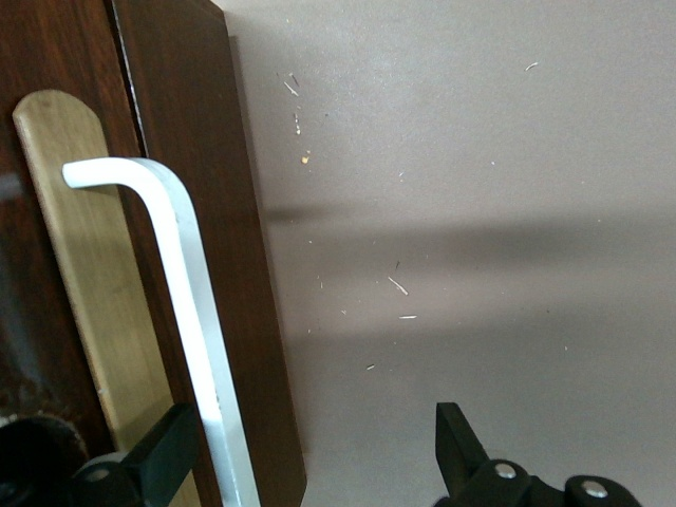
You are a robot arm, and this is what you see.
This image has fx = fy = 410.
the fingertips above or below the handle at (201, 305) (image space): Below.
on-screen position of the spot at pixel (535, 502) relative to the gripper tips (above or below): Below.
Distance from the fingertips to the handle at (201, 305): 6.8 centimetres.
